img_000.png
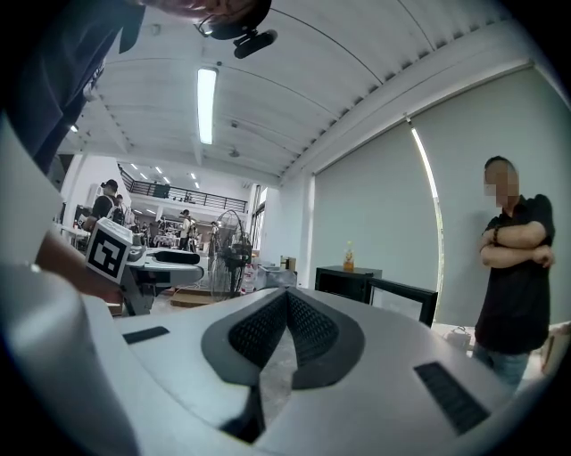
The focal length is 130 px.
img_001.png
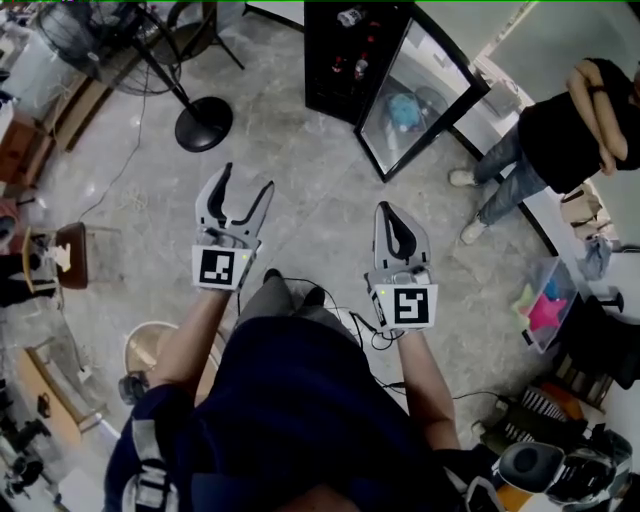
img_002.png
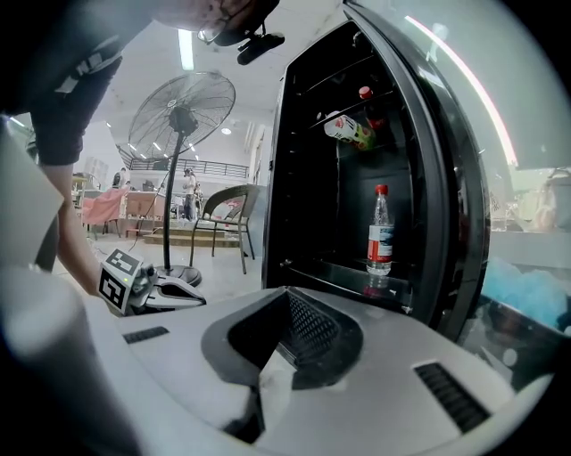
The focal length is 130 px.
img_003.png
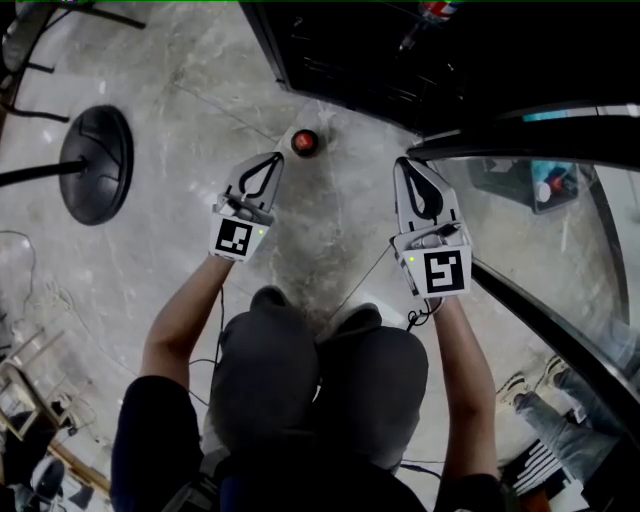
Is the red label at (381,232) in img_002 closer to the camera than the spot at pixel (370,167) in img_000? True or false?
true

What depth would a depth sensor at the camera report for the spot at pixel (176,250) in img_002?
1.34 m

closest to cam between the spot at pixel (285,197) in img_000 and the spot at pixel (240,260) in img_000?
the spot at pixel (240,260) in img_000

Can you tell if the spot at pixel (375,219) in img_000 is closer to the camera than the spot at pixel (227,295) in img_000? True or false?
false

